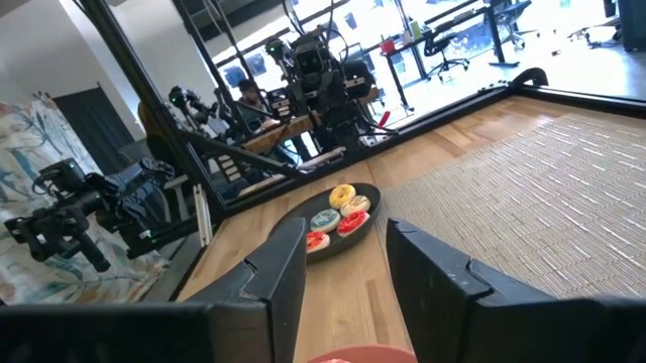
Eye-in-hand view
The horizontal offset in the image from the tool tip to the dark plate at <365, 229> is 5.1 centimeters right.
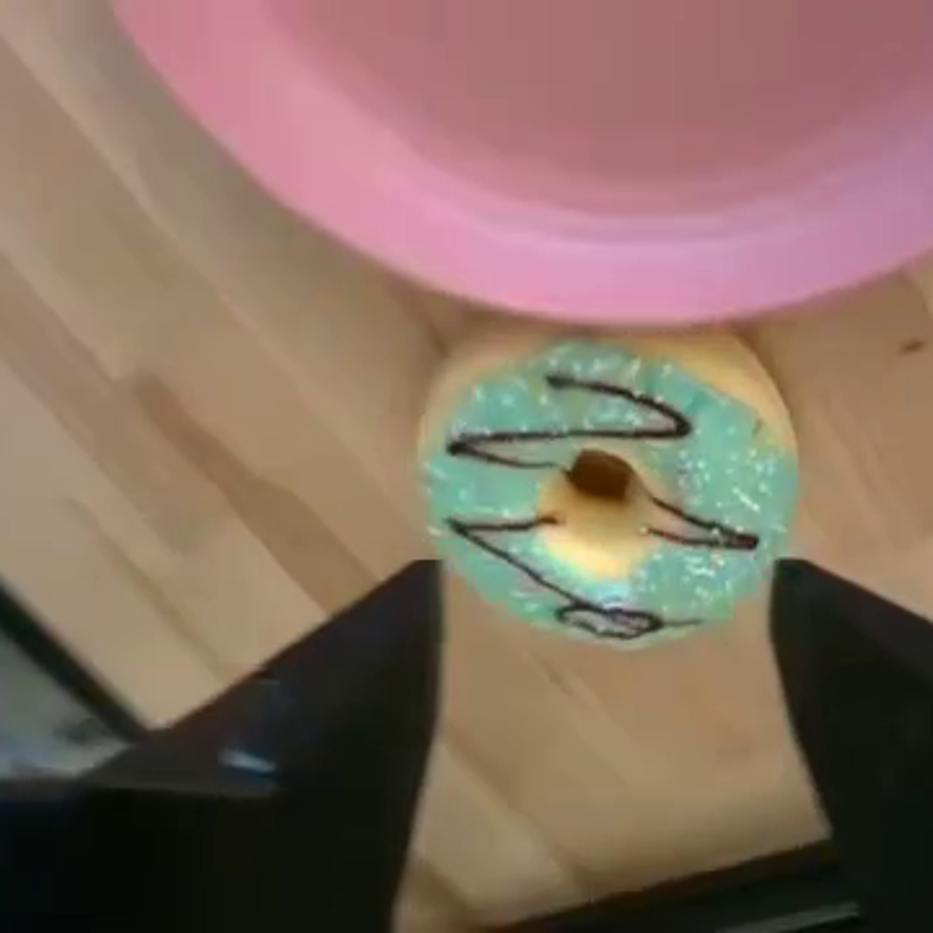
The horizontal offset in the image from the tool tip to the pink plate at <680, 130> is 1.5 centimeters right.
